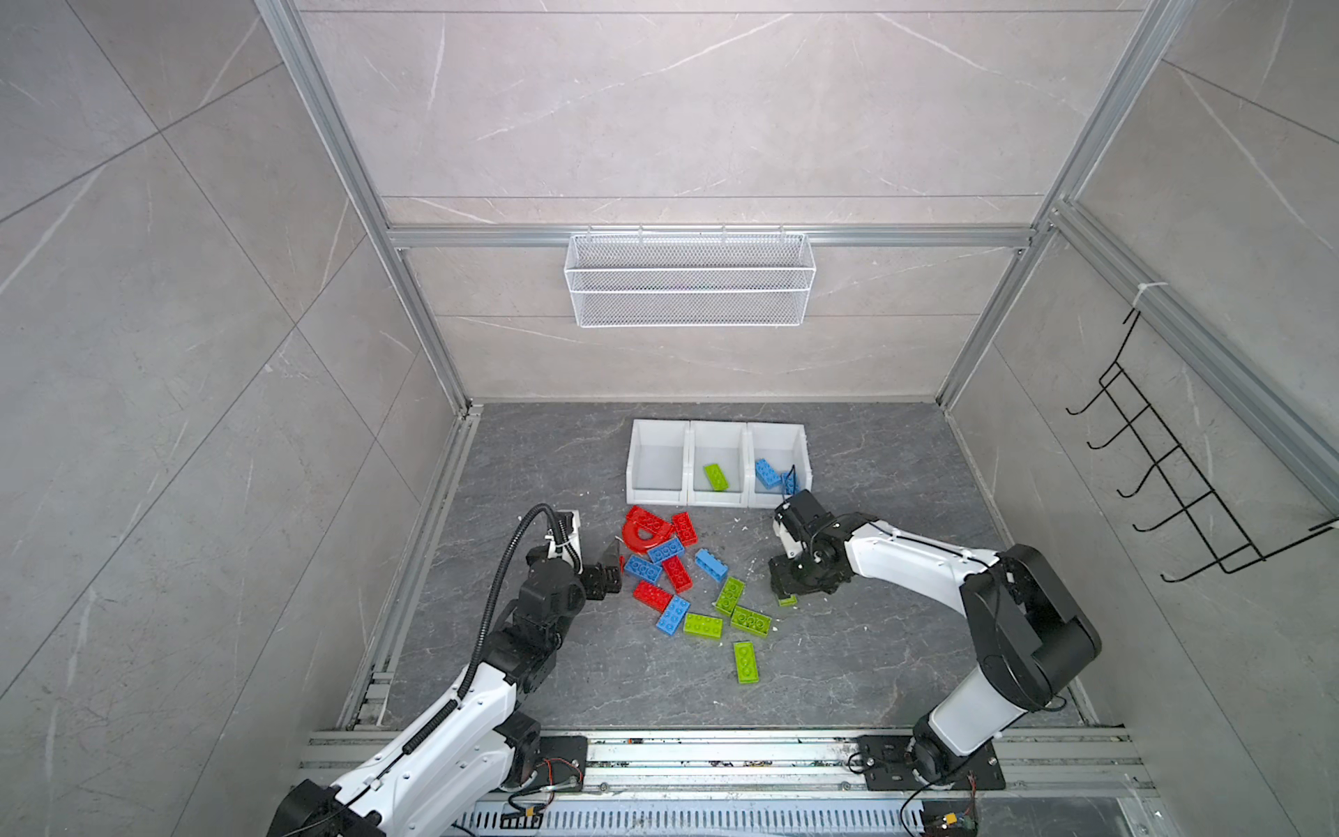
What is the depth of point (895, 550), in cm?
59.5
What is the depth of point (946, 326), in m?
1.112
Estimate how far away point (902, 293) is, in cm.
105.0
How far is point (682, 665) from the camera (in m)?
0.849
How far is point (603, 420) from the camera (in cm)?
119.8
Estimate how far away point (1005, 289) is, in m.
1.017
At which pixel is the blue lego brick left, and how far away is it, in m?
(643, 570), 0.933 m
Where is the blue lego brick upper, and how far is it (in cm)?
(671, 548), 95.8 cm
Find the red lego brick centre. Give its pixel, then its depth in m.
(672, 566), 0.936 m
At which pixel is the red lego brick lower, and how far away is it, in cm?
(653, 596), 90.1 cm
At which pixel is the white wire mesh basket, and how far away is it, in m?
(770, 286), 0.898 m
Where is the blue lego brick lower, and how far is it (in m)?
(670, 618), 0.881 m
